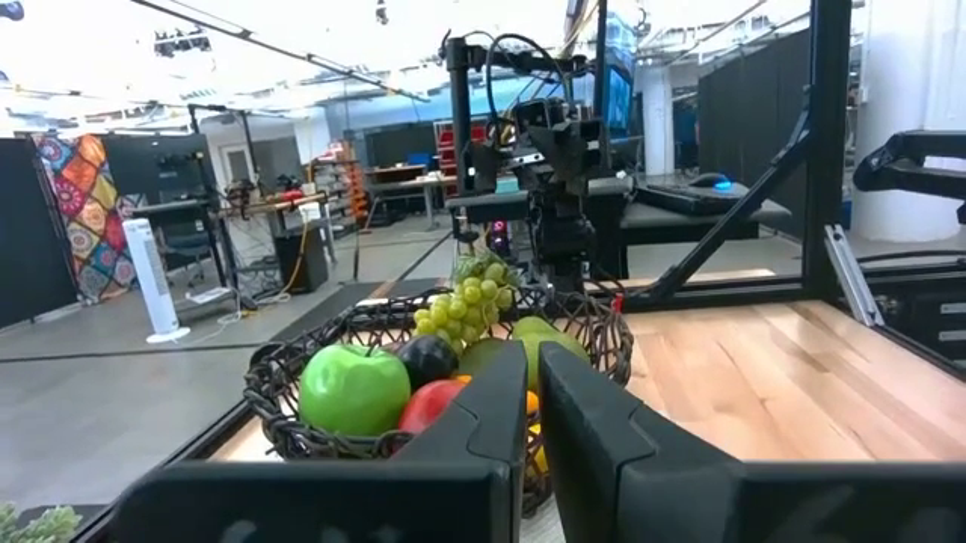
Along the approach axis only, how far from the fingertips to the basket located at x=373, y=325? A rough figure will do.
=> 35 centimeters
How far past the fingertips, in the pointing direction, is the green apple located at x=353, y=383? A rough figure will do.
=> 15 centimeters
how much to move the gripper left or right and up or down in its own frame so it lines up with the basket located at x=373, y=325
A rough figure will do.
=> left: 13 centimeters, down: 16 centimeters
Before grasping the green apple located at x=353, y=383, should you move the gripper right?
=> no
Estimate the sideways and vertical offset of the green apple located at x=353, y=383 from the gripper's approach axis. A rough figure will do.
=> left: 9 centimeters, down: 10 centimeters
